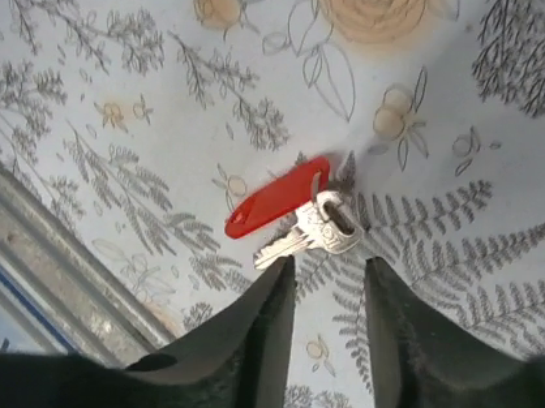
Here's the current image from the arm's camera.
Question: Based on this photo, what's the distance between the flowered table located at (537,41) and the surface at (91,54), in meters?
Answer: 0.167 m

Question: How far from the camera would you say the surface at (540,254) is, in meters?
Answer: 0.148 m

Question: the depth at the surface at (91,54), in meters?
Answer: 0.214 m

